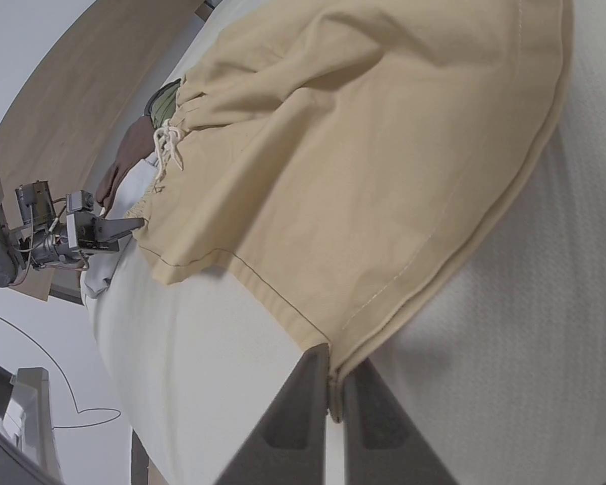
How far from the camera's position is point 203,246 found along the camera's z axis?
16.0 centimetres

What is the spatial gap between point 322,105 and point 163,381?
0.252 meters

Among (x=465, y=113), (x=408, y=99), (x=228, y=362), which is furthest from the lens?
(x=228, y=362)

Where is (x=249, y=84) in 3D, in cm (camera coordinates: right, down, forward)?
(-4.2, -11.4, 17.0)

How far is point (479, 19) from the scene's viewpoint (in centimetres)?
7.3

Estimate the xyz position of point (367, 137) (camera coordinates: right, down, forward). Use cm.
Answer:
(3.2, -5.3, 12.3)

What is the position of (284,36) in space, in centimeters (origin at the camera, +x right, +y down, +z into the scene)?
(-1.8, -15.4, 16.3)

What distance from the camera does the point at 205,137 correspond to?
259 mm

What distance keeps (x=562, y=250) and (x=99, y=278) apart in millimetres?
575

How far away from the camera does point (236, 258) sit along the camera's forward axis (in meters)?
0.171

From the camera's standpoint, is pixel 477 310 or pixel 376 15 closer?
pixel 477 310

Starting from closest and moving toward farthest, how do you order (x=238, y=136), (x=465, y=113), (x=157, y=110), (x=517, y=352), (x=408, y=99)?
1. (x=517, y=352)
2. (x=465, y=113)
3. (x=408, y=99)
4. (x=238, y=136)
5. (x=157, y=110)

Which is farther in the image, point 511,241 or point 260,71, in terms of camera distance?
point 260,71

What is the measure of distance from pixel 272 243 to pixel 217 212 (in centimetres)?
3.8

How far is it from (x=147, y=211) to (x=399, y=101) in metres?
0.352

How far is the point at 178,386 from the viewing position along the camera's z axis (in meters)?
0.188

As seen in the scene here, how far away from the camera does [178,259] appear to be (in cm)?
15.5

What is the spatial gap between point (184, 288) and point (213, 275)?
0.154 ft

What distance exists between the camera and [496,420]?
63mm

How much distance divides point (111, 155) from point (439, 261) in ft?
3.682

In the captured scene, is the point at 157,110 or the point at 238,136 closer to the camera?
the point at 238,136

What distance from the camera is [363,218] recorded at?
11.6cm

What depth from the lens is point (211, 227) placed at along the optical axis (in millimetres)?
156
